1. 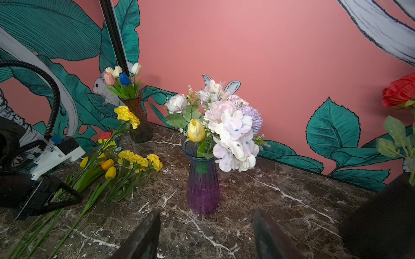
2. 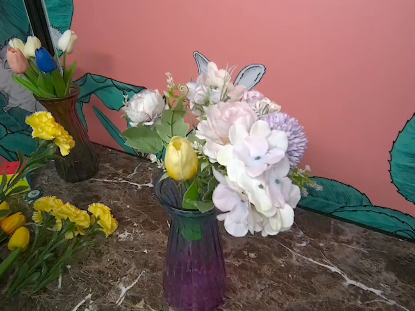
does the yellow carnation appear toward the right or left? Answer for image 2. Left.
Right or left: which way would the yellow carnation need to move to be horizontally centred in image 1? Right.
